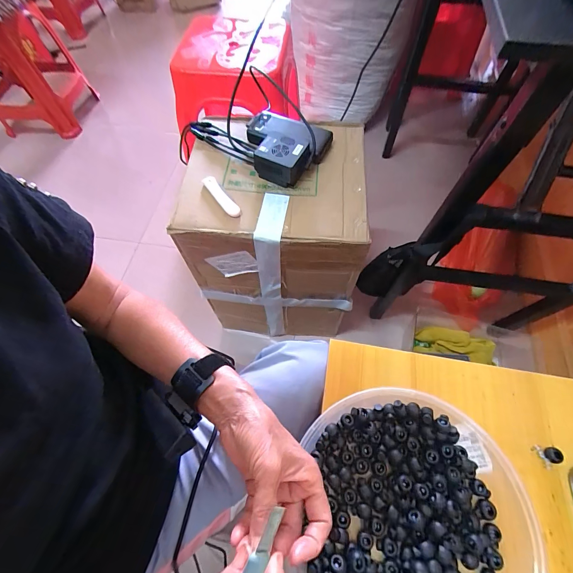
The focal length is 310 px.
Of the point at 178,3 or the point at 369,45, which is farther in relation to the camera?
the point at 178,3

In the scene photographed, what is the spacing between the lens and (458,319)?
2.913ft

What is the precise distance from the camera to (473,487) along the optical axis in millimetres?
313

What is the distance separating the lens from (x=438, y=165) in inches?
50.47

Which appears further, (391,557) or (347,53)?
(347,53)

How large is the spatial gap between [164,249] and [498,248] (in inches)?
42.78

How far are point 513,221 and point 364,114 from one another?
1.072 m

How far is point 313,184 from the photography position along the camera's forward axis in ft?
1.799

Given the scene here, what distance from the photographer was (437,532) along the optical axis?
0.285 m

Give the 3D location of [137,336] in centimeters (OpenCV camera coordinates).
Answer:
(-15.7, 5.2, 32.2)

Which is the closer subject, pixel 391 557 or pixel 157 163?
pixel 391 557

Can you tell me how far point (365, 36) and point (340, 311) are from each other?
36.69 inches

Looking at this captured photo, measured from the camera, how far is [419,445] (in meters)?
0.319

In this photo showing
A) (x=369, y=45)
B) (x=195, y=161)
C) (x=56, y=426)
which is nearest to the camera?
(x=56, y=426)

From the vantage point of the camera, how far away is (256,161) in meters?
0.512

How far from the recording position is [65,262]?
0.818 ft

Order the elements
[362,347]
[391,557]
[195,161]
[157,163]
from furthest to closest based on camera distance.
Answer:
[157,163] > [195,161] > [362,347] > [391,557]

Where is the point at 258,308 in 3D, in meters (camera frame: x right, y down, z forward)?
(-0.071, 0.055, 0.761)

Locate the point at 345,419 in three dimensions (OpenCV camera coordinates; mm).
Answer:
(64, 144, 330)

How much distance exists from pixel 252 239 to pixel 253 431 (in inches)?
12.30

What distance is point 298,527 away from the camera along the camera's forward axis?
25.1 cm

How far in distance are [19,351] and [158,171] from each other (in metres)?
1.330

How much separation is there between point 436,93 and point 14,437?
1.749 metres
